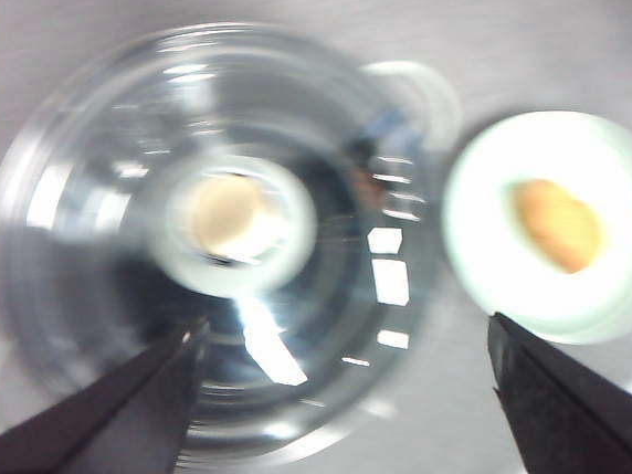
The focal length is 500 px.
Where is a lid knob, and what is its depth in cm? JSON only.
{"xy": [225, 221], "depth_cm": 22.5}
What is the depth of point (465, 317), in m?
0.44
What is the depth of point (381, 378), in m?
0.29
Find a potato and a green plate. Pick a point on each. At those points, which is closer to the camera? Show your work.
Potato: pixel (557, 225), depth ≈ 40.9 cm
Green plate: pixel (485, 198), depth ≈ 46.2 cm
Compare the depths: 40.9 < 46.2
Closer: potato
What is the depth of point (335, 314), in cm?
38.0
